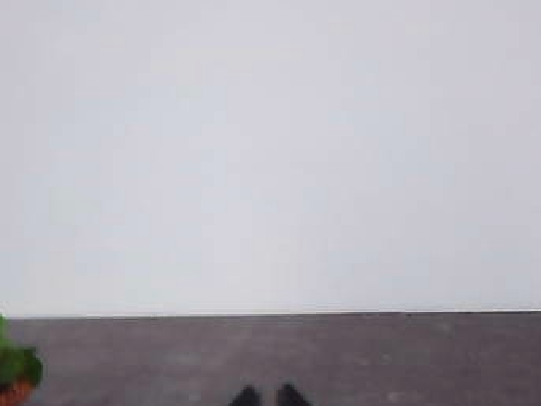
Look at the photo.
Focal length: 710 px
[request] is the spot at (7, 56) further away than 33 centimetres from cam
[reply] Yes.
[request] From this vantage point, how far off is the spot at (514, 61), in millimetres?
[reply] From the lens, the spot at (514, 61) is about 655 millimetres away.
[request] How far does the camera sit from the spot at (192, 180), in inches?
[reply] From the viewpoint of this photo, the spot at (192, 180) is 29.7 inches away.
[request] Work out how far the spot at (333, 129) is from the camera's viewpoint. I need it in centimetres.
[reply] From the lens, the spot at (333, 129) is about 70.8 centimetres away.
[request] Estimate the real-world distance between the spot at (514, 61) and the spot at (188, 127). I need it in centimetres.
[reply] The spot at (514, 61) and the spot at (188, 127) sit about 32.2 centimetres from each other.
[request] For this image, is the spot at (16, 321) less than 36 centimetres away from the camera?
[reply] No.
